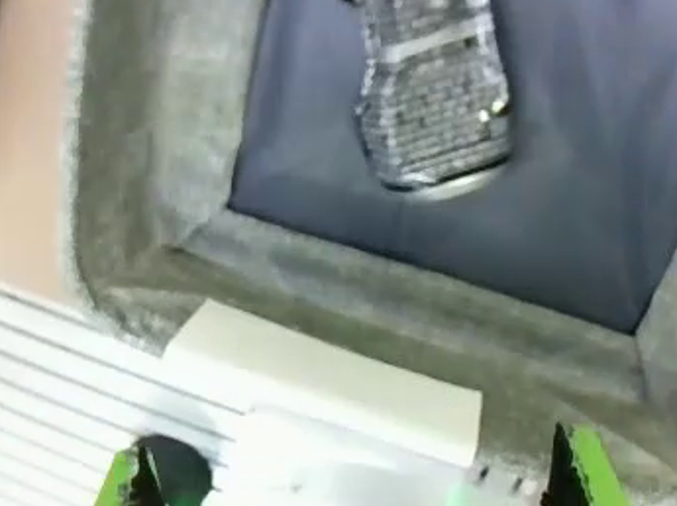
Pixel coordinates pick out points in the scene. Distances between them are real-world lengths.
(1) Please determine how far apart point <250, 365> and point <475, 277> are. A rough figure will do.
Solution: 0.11 m.
(2) Identify whichever of point <250, 365> and point <648, 401> lies farther from the camera.
Solution: Point <648, 401>.
(3) Can you tell if point <36, 497> is closer to the camera than point <475, 277>?
Solution: No.
(4) If you stretched a string from point <205, 36> straight to point <668, 106>, how long would it be? A rough figure will do.
Solution: 0.20 m.
(5) please estimate depth for point <668, 106>
A rough figure will do.
Solution: 0.28 m.
(6) Is point <205, 36> more distant from the camera than 0.2 m?
Solution: Yes.
(7) From the camera, how far is point <621, 97>? A rough figure will do.
Solution: 0.28 m.
